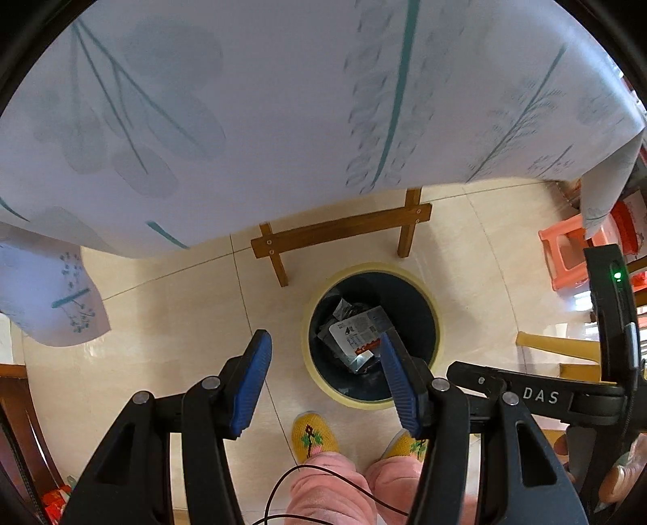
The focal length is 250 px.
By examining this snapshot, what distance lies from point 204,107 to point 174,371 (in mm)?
709

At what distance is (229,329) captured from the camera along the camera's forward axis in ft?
1.979

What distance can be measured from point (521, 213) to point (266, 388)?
106.4 centimetres

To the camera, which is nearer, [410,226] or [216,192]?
[216,192]

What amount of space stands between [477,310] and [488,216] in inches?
13.37

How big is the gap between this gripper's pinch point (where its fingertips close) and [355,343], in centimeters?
39.8

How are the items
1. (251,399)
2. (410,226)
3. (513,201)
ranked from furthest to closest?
(513,201) → (410,226) → (251,399)

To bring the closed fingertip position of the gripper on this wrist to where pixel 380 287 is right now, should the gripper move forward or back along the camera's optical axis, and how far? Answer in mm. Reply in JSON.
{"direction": "forward", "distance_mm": 336}

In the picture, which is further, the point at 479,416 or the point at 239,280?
the point at 239,280

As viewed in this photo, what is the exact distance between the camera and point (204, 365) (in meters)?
0.576

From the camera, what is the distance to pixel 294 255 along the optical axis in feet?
2.149

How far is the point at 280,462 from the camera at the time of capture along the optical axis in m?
0.516

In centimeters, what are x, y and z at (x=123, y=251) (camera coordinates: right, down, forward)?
(-13.4, -1.5, 12.7)

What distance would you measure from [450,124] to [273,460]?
73.8 centimetres

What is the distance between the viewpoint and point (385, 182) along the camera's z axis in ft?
0.473

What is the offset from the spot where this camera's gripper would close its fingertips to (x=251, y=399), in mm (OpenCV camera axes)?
(-27, 13, -47)

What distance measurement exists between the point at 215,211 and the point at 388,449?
2.203 feet

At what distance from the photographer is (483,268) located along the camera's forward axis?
657 mm

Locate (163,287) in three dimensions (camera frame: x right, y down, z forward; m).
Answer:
(-0.468, 0.041, 0.624)

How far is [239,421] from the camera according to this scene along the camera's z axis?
0.068m

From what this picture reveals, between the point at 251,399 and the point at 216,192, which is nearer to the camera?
the point at 251,399

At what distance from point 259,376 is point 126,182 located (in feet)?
0.341

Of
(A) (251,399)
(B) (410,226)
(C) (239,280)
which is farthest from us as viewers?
(C) (239,280)

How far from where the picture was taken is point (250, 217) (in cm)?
14.4

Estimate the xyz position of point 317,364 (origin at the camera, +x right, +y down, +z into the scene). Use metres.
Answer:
(-0.009, 0.157, 0.411)

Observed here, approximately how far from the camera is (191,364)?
1.883 ft

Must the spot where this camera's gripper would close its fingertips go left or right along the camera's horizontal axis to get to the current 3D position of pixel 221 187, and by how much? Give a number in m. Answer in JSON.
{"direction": "left", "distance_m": 0.048}
